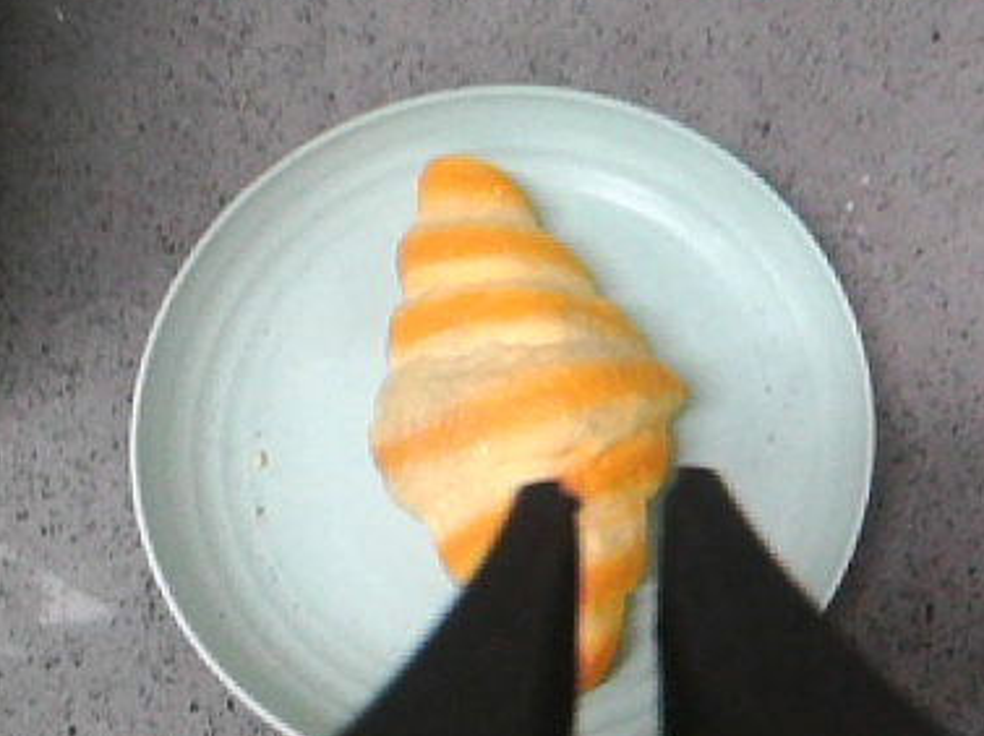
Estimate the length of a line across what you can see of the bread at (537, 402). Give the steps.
Physical span ≈ 7.6 cm
Opposite edges: (411, 510), (630, 325)
Apparent span = √((630 − 411)² + (510 − 325)²) = 287 px
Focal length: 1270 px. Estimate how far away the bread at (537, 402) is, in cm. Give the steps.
Depth = focal length × physical span ÷ apparent span = 1270 × 7.6 ÷ 287 = 33.6 cm
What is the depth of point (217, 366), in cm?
36.6
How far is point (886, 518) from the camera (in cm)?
36.8
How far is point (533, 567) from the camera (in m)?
0.103
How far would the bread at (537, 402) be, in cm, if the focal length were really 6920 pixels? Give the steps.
Depth = focal length × physical span ÷ apparent span = 6920 × 7.6 ÷ 287 = 183.2 cm
